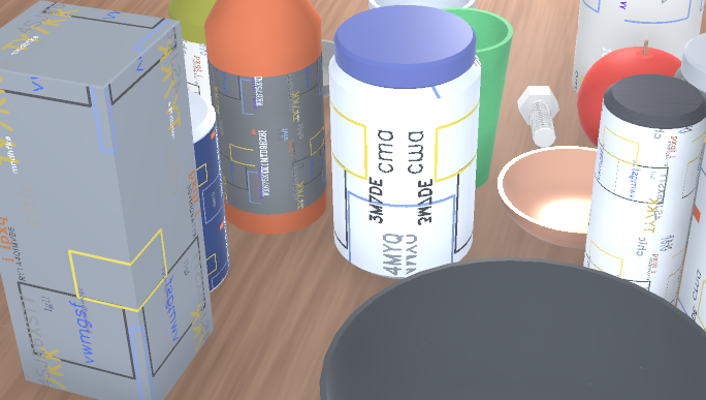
Query: From the camera, how far is the can at column 646, row 180 in cm? Answer in a sentence.
Result: That's 58.1 centimetres.
Query: Find the distance between the bottle at column 267, row 92 and the camera. (Unit: cm) Tell me briefly.
Result: 66.1 centimetres from the camera.
Query: I'd like to know which is nearer the camera: point column 545, row 112 or the jar at column 404, row 139. Answer in a sentence.
Result: The jar at column 404, row 139 is the nearer one.
Query: Point column 675, row 296 is how far from the camera in cm? Tell me briefly.
Result: Estimated at 63.8 centimetres.
Query: How far off is point column 572, row 21 from whoever took this picture in cm? Answer in a sentence.
Result: The depth is 96.7 centimetres.
Query: Give me the range from the camera to point column 225, row 70. (Unit: cm) Tell me briefly.
Result: 66.1 centimetres, roughly.
